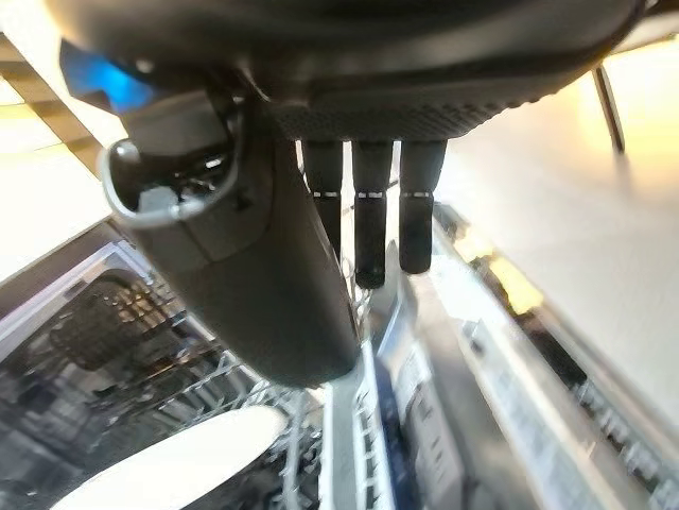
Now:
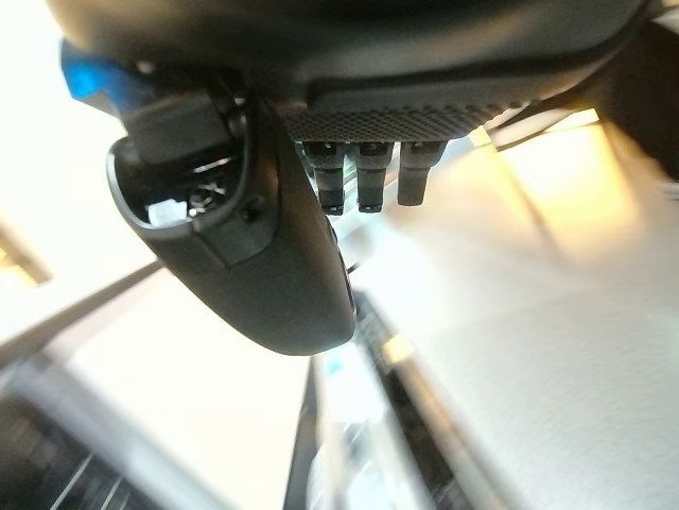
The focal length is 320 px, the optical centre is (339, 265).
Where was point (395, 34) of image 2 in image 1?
on the gripper
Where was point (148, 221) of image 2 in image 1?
on the gripper
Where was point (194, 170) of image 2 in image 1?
on the gripper
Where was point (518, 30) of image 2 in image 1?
on the gripper
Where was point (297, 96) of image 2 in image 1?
on the gripper
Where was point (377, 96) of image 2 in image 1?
on the gripper
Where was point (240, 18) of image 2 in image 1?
on the gripper
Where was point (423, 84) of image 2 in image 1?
on the gripper
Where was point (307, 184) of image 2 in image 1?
on the gripper
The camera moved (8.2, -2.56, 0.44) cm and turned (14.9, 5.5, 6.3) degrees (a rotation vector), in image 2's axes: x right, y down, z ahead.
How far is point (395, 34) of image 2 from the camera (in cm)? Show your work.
Match in image 1: it moves with the camera, so can't triangulate
Depth by eye ~ 4.4 cm
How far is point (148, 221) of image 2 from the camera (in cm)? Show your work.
Match in image 1: it moves with the camera, so can't triangulate
Depth by eye ~ 5.6 cm
